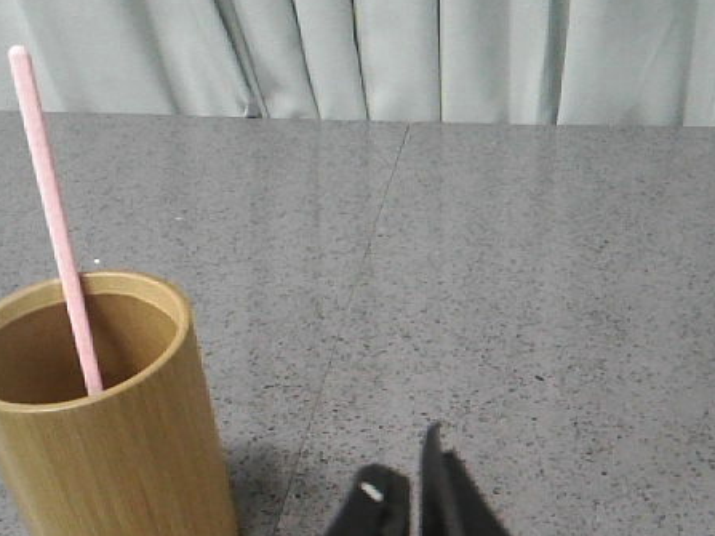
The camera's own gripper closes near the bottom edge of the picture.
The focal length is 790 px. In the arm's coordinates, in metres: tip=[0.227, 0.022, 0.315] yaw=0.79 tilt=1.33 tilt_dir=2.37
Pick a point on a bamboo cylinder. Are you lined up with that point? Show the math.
Bamboo cylinder: at (115, 476)
Going straight down, the gripper lands at: (416, 521)
Error right in the picture ≈ -0.109 m
Error up in the picture ≈ 0.116 m
Picture right, in the arm's axes = (cos(yaw), sin(yaw)) = (cos(0.79), sin(0.79)) = (0.704, 0.710)
Picture up, in the arm's axes = (-sin(yaw), cos(yaw)) = (-0.710, 0.704)
Move = error right × picture right + error up × picture up = -0.109 × (0.704, 0.710) + 0.116 × (-0.710, 0.704) = (-0.159, 0.004) m
New position = tip + move = (0.227, 0.022) + (-0.159, 0.004) = (0.068, 0.026) m
Distance to move = √((-0.159)² + 0.004²) = 0.159 m
Lined up (within 0.02 m)? 0.159 ≥ 0.02, so no
